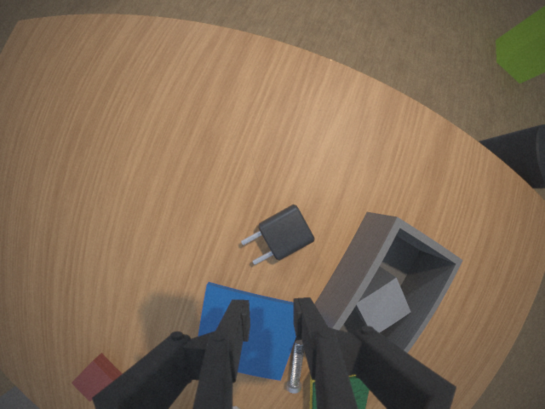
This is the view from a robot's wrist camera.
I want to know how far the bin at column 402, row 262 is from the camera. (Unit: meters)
0.213
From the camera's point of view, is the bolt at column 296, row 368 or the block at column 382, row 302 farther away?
bolt
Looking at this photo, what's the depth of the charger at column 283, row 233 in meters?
0.194
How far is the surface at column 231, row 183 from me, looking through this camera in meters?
0.216
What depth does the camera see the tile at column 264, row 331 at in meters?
0.212
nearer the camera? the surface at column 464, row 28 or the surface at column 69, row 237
surface at column 69, row 237
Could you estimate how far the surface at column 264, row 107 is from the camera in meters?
0.214
